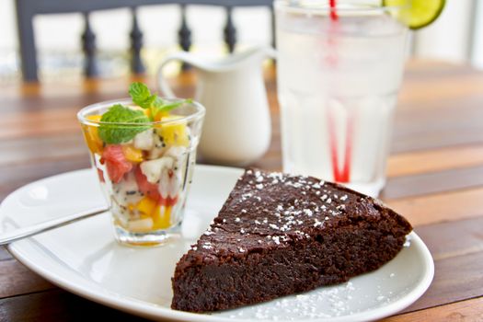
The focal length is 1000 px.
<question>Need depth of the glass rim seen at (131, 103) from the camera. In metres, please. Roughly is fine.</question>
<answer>Its depth is about 0.57 metres.</answer>
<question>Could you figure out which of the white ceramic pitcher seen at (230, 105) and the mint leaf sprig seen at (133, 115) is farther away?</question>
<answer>The white ceramic pitcher is farther.</answer>
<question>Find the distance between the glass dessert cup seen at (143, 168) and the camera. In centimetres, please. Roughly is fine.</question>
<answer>Depth: 52 centimetres.</answer>
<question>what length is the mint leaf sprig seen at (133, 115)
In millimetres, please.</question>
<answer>Roughly 51 millimetres at its longest.</answer>
